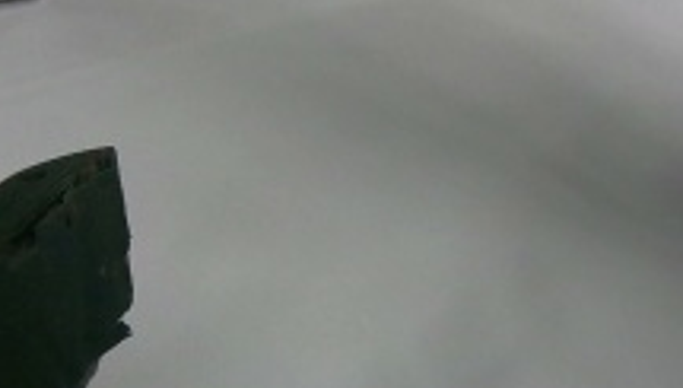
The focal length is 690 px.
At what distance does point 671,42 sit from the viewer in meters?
0.360

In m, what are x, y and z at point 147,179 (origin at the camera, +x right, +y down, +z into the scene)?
(-0.054, -0.004, 0.196)

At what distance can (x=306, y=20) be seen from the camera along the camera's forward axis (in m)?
0.272

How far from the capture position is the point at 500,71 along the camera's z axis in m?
0.289

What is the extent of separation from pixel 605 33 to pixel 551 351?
20.8 cm

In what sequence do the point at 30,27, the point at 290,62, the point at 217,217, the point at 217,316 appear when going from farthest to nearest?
the point at 290,62 → the point at 30,27 → the point at 217,217 → the point at 217,316

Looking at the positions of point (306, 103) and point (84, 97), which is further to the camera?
point (306, 103)

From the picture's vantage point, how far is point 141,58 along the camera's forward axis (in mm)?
229

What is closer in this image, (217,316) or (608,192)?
(217,316)

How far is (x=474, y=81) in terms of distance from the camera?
10.94 inches

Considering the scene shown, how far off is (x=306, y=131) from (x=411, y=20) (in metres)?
0.096

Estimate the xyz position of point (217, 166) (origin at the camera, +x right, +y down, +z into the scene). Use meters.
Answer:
(-0.036, -0.008, 0.207)

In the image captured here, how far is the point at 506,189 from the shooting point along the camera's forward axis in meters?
0.238

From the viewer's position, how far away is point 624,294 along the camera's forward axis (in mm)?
220

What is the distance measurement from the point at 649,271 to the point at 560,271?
3.7 centimetres

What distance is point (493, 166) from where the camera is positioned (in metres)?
0.244

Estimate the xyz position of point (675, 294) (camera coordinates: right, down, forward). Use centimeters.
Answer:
(11.2, 3.4, 22.6)

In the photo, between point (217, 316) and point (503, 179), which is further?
point (503, 179)

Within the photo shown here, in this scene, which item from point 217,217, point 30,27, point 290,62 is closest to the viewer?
point 217,217

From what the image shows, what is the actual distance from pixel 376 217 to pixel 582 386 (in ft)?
0.249

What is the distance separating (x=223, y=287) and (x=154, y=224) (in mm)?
26

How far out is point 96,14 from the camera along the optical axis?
0.781 feet
